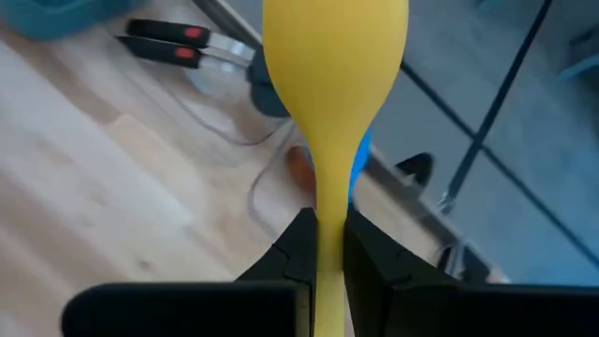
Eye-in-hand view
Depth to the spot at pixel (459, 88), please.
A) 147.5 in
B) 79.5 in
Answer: B)
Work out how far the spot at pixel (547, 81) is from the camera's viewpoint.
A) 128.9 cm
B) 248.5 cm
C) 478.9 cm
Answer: B)
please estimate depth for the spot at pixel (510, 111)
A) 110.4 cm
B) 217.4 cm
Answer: B)
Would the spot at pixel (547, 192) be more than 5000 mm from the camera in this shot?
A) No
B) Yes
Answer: A)
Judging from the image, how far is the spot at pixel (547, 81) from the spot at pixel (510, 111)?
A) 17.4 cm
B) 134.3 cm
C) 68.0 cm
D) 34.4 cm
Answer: C)
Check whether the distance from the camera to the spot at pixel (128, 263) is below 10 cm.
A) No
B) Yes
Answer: A)
